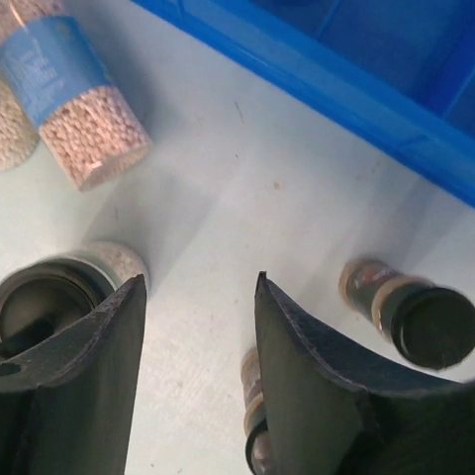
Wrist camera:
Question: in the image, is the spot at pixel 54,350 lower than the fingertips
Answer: Yes.

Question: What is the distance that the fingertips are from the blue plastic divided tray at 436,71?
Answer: 9.5 in.

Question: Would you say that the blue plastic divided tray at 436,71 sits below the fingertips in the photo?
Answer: No.

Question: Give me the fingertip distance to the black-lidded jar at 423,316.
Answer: 4.6 in.

